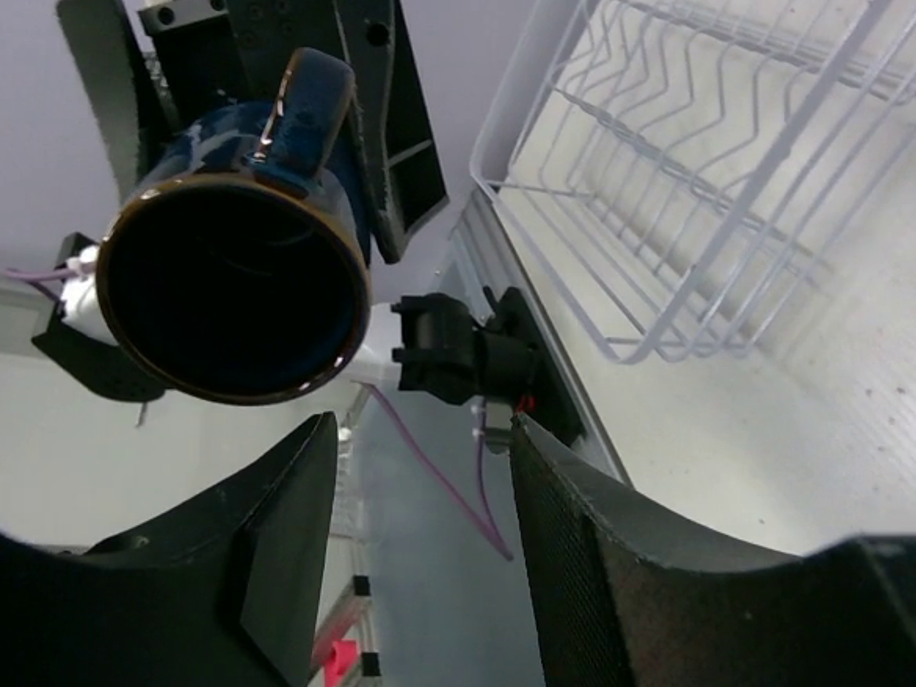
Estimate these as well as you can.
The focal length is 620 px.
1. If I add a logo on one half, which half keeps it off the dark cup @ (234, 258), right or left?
right
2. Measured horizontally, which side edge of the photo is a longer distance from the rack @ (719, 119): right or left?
left
